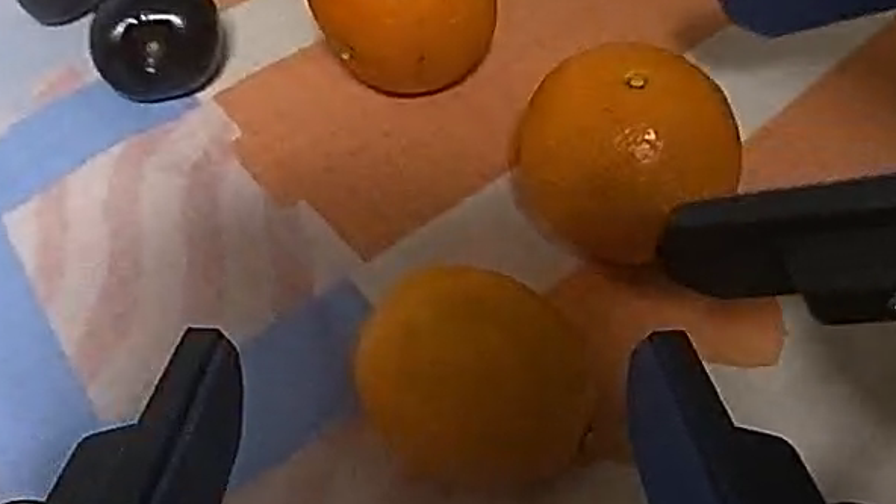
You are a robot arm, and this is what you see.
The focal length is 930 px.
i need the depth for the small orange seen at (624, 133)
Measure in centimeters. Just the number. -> 15
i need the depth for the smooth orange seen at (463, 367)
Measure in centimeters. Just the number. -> 13
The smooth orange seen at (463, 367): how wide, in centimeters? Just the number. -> 3
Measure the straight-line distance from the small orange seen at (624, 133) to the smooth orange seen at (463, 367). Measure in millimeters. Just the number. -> 49
